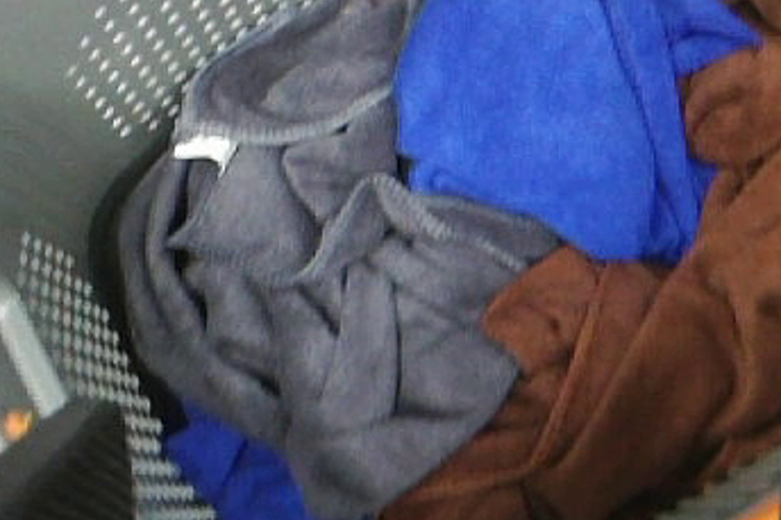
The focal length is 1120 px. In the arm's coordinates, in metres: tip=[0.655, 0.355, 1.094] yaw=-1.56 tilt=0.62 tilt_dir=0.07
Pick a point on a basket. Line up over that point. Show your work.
Basket: at (21, 73)
Where the gripper would land: (472, 480)
Error right in the picture ≈ -0.153 m
Error up in the picture ≈ 0.133 m
Picture right, in the arm's axes = (cos(yaw), sin(yaw)) = (cos(-1.56), sin(-1.56)) = (0.011, -1.000)
Picture up, in the arm's axes = (-sin(yaw), cos(yaw)) = (1.000, 0.011)
Move = error right × picture right + error up × picture up = -0.153 × (0.011, -1.000) + 0.133 × (1.000, 0.011) = (0.131, 0.154) m
Goal = tip + move = (0.655, 0.355) + (0.131, 0.154) = (0.786, 0.509) m
Length of the move = √(0.131² + 0.154²) = 0.202 m
Already lined up (within 0.02 m)? 0.202 ≥ 0.02, so no
